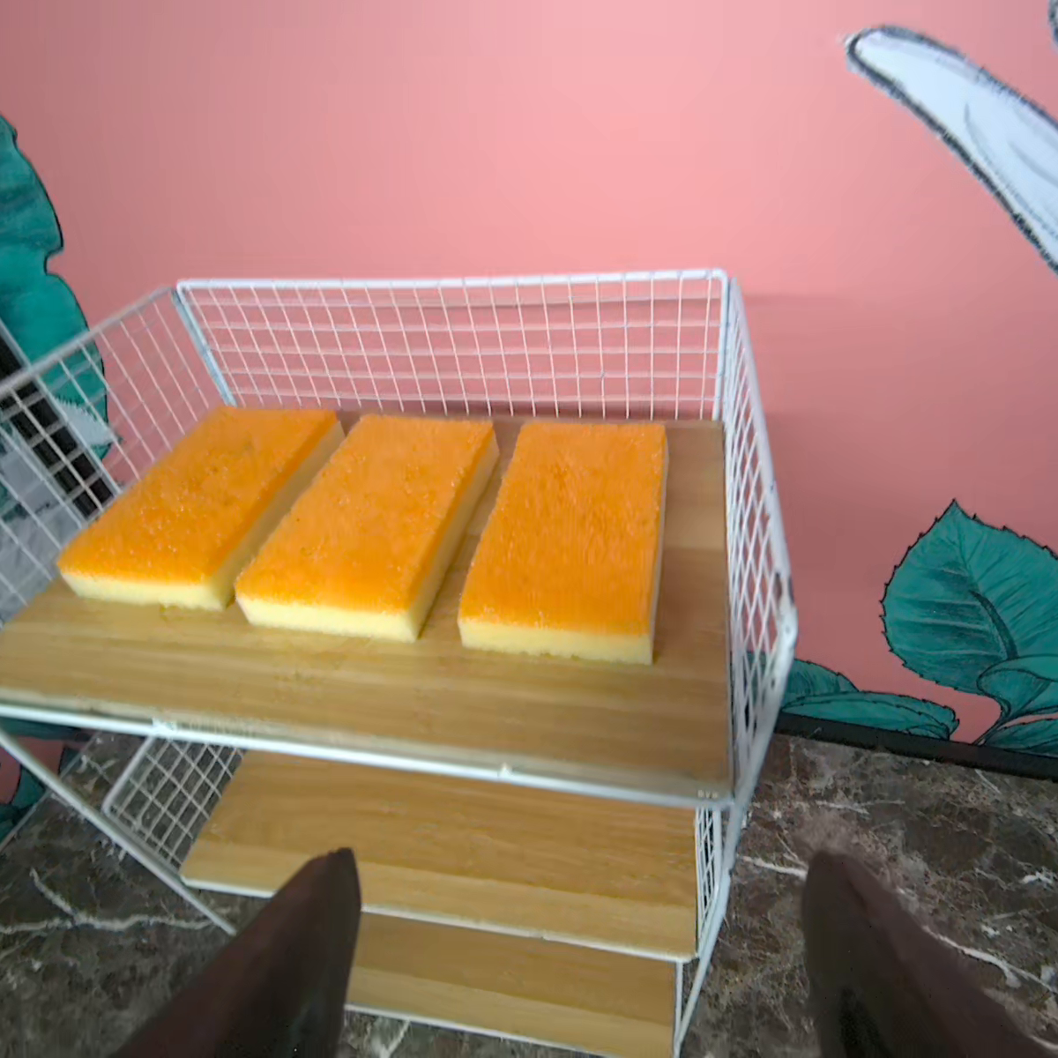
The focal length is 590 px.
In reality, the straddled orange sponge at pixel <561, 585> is 6.8cm wide.
